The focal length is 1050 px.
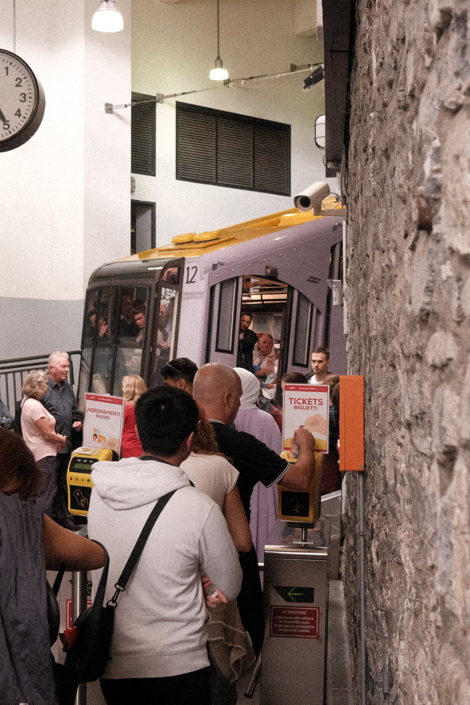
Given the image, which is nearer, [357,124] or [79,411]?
[357,124]

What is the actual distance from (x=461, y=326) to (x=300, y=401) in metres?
3.97

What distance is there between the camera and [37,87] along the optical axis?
36.2ft

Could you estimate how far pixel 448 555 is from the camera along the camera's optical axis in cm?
144

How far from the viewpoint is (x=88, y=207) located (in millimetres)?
16170

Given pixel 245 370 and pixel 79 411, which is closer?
pixel 245 370

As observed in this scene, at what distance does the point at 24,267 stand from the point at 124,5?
4.48m

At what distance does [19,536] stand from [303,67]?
18.4 meters

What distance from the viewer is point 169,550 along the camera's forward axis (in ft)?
10.6

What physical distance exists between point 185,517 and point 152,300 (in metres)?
8.54

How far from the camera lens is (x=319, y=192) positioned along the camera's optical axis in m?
10.5

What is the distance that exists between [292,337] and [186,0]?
33.5ft

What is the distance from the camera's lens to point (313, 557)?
5.02 metres

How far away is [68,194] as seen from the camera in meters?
16.2

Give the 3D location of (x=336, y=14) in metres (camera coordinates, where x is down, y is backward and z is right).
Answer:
(-1.36, -4.23, 0.41)

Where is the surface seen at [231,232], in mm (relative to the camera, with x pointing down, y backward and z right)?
(-1387, -12100, -45)

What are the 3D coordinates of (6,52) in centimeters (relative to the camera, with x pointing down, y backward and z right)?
(-310, -1083, -236)

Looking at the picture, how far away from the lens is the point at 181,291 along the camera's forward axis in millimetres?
11376

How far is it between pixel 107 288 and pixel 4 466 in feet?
32.5

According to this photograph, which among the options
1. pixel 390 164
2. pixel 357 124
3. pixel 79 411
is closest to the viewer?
pixel 390 164

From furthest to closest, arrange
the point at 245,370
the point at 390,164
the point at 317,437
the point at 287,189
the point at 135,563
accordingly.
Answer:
the point at 287,189, the point at 245,370, the point at 317,437, the point at 135,563, the point at 390,164

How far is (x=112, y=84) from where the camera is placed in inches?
649
